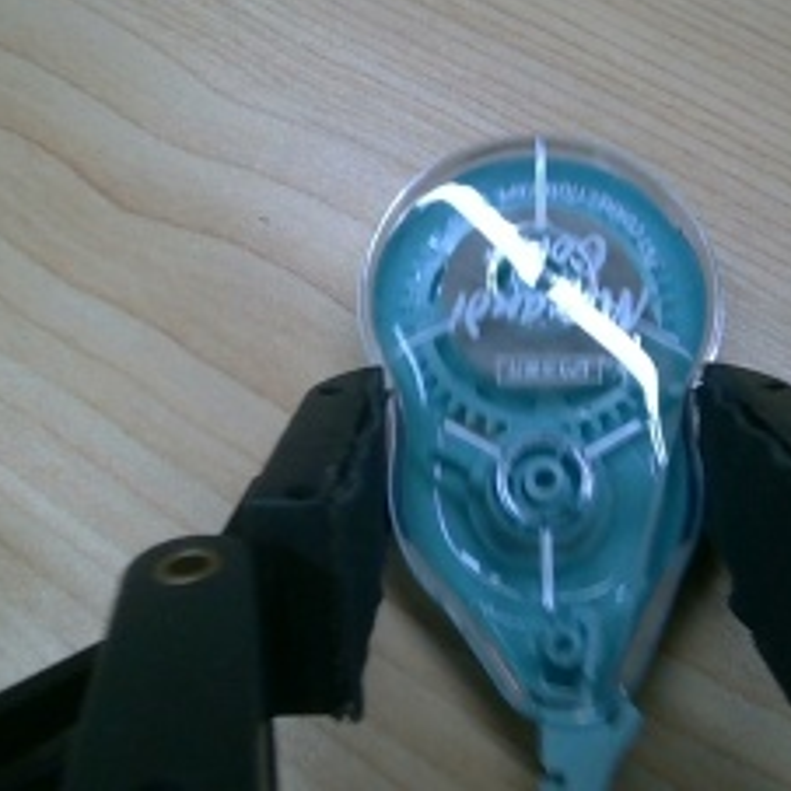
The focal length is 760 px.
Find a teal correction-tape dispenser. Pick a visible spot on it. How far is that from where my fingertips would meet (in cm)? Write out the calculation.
Where the fingertips would meet: pixel (538, 415), depth: about 11.2 cm
Teal correction-tape dispenser: pixel (544, 425), depth: about 8.6 cm
Forward = object depth - fingertip depth = 8.6 - 11.2 = -2.6 cm
Right of the fingertips: about -0.1 cm
Down from the fingertips: about 0.0 cm
Total distance = sqrt(forward^2 + right^2 + down^2) = sqrt((-2.6)^2 + (-0.1)^2 + 0.0^2) = 2.6 cm
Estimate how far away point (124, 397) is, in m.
0.115
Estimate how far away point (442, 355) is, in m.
0.090
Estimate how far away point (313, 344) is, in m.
0.117
